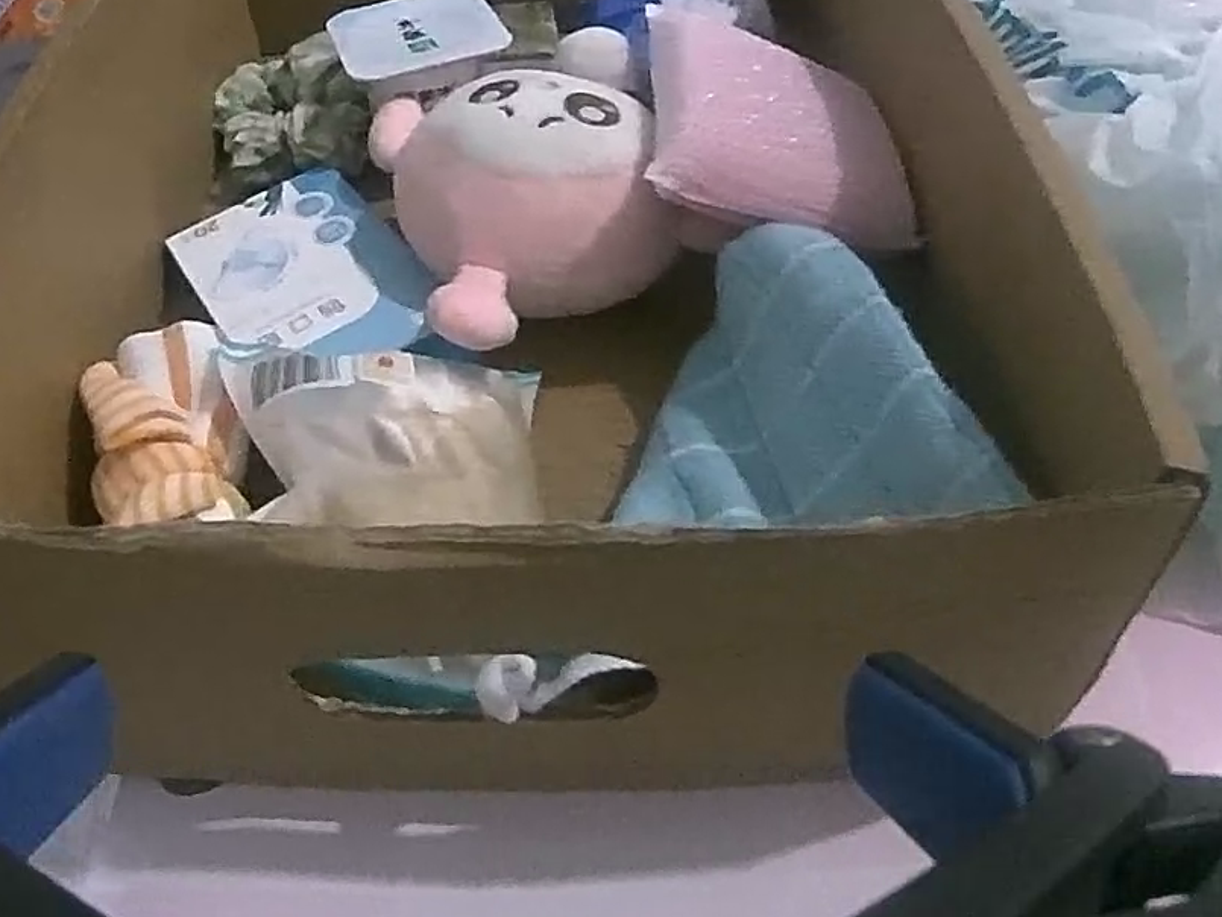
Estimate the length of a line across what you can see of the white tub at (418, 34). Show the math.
Actual span ≈ 6.1 cm
Edges: (341, 61), (505, 24)
Span in the image = √((505 − 341)² + (61 − 24)²) = 168 px
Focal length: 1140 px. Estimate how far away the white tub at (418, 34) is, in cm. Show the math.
Distance = focal length × actual span / span in the image = 1140 × 6.1 / 168 = 41.4 cm
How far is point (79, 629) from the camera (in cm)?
21.5
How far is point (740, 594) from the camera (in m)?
0.191
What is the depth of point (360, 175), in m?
0.431
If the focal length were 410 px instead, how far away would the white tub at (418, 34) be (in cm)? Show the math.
Distance = focal length × actual span / span in the image = 410 × 6.1 / 168 = 14.9 cm
